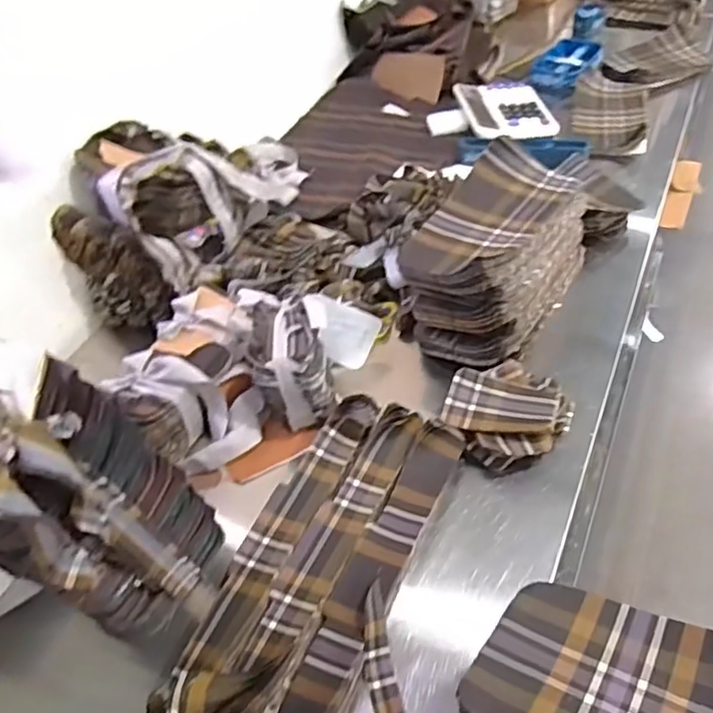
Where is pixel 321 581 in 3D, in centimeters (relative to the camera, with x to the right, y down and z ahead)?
(-3.1, 22.0, 60.5)

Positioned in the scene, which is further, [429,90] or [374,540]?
[429,90]

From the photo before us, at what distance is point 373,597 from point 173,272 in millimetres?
554

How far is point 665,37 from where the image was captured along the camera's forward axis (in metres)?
1.31

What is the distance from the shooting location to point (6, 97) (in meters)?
1.02

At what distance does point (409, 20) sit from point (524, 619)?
4.797 ft

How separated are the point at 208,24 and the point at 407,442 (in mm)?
893

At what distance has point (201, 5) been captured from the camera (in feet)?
3.91

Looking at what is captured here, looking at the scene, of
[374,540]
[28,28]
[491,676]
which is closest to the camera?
[491,676]

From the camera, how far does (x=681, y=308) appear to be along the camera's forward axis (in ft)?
6.05

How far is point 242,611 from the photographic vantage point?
599 mm

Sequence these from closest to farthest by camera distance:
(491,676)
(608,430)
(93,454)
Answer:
(491,676), (93,454), (608,430)

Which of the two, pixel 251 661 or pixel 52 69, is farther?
pixel 52 69

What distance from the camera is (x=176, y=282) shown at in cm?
92.9

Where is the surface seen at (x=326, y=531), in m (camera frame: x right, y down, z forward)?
(-0.026, 0.181, 0.642)

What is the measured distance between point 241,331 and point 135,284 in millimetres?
215

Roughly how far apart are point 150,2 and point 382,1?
574 millimetres

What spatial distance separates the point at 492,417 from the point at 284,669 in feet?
1.08

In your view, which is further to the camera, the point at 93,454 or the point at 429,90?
the point at 429,90

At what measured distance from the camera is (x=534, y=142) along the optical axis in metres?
1.11

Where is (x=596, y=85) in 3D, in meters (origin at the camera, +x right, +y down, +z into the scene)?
(0.476, -0.524, 1.230)

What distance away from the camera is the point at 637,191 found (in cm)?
99.5

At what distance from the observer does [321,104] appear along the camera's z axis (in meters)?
1.44
